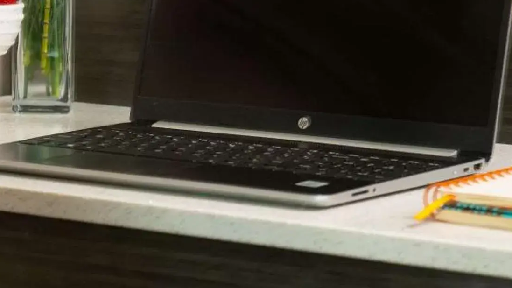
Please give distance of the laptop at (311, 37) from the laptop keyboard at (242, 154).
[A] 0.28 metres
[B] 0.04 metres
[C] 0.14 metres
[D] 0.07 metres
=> [C] 0.14 metres
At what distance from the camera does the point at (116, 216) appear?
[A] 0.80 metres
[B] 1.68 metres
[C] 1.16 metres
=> [B] 1.68 metres
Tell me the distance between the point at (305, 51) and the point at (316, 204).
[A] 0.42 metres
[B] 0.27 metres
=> [B] 0.27 metres
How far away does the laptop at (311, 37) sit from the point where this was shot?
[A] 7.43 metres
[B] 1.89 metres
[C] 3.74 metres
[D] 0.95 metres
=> [B] 1.89 metres
